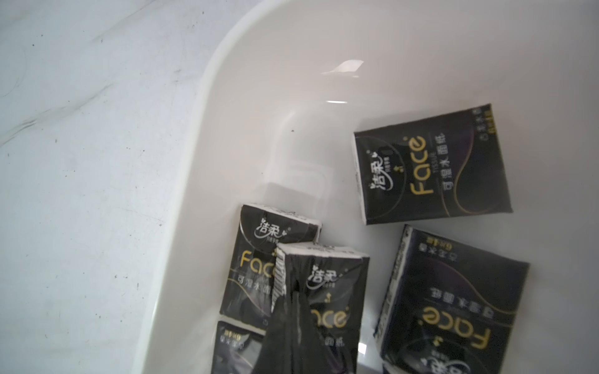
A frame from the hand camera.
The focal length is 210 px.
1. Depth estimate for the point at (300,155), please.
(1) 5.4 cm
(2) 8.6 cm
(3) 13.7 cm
3
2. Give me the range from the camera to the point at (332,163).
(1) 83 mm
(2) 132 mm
2
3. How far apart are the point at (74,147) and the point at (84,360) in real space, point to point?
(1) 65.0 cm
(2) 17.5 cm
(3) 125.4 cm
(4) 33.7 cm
2
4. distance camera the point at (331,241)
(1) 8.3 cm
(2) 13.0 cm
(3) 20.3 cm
2
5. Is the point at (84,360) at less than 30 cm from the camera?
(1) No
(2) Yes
2
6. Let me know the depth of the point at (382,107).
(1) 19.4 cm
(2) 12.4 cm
2
